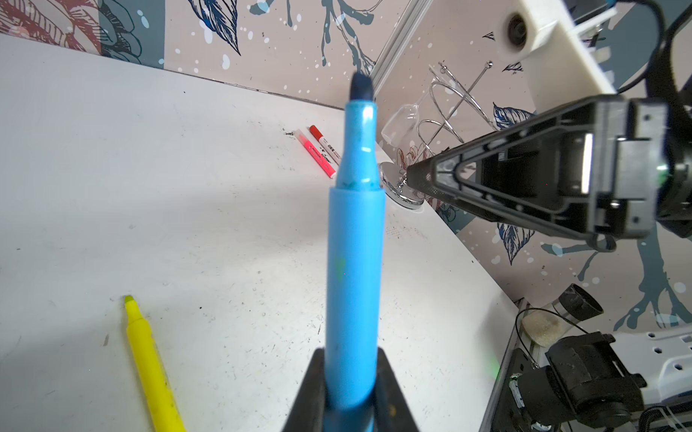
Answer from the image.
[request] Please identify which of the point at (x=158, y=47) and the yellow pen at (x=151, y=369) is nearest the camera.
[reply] The yellow pen at (x=151, y=369), I think.
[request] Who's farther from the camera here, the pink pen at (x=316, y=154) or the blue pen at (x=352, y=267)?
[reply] The pink pen is more distant.
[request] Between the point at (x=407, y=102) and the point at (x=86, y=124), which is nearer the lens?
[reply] That's the point at (x=86, y=124).
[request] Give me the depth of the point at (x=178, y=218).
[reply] 29.5 centimeters.
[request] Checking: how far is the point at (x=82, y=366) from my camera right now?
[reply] 18.6 centimeters, roughly.
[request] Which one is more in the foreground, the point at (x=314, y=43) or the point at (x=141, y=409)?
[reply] The point at (x=141, y=409) is in front.
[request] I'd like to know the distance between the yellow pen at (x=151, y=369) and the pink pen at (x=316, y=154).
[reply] I'd say 41.6 centimeters.
